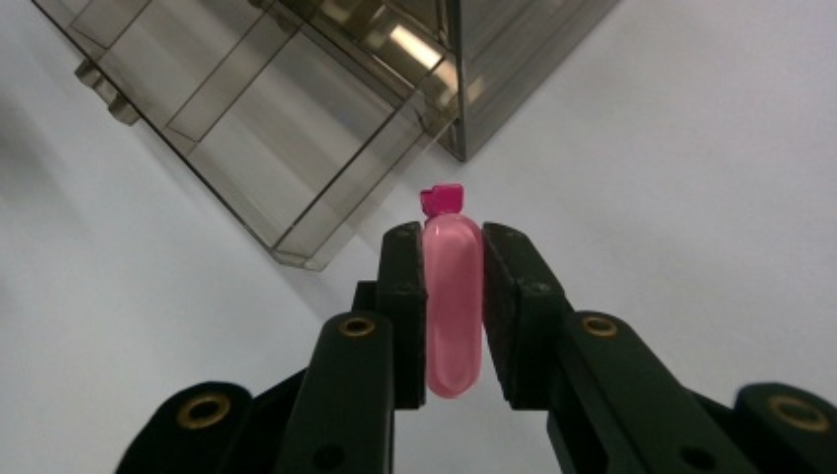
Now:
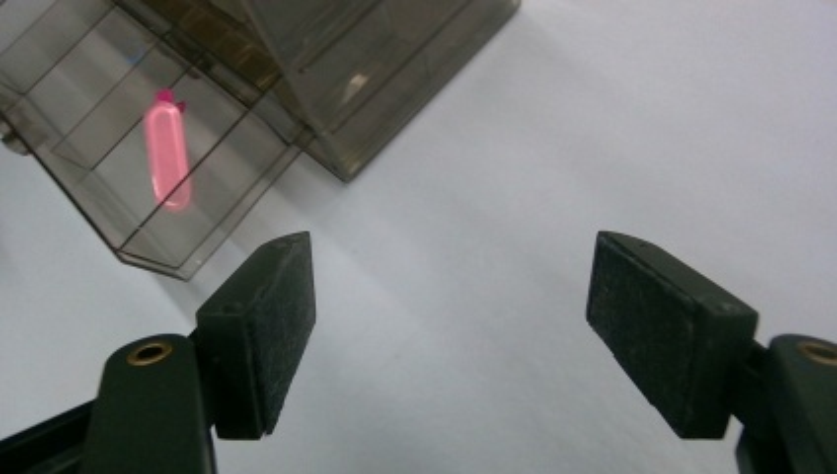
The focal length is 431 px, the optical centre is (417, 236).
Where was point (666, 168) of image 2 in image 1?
[816, 161]
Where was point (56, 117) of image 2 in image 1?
[136, 74]
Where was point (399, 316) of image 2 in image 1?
hidden
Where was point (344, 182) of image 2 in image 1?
[462, 162]
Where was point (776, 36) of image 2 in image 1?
out of view
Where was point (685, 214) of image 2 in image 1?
[835, 213]
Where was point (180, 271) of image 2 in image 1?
[310, 263]
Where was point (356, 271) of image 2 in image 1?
hidden
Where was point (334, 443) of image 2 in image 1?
[463, 425]
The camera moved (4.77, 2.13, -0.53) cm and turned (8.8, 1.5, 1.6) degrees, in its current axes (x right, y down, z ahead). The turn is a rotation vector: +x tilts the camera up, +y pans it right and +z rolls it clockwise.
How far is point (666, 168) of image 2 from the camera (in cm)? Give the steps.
Same point in image 1: (816, 161)
Lens distortion: small
Corrected for the turn = (816, 161) rotated by (-8.8, -1.5, -1.6) degrees = (788, 218)
Parallax in x = 788 - 666 = 122 px
Pixels from centre = 788 - 417 = 371 px
Depth = (focal length * move right - pixels from centre * move ahead) / parallax = (431 * 4.77 - 371 * (-0.53)) / 122 = (2055.87 - (-196.63)) / 122 = 2252.5 / 122 = 18.5 cm
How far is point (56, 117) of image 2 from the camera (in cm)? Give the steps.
Same point in image 1: (136, 74)
Lens distortion: small
Corrected for the turn = (136, 74) rotated by (-8.8, -1.5, -1.6) degrees = (129, 152)
Parallax in x = 129 - 56 = 73 px
Pixels from centre = 129 - 417 = -288 px
Depth = (focal length * move right - pixels from centre * move ahead) / parallax = (431 * 4.77 - (-288) * (-0.53)) / 73 = (2055.87 - 152.64) / 73 = 1903.23 / 73 = 26.1 cm
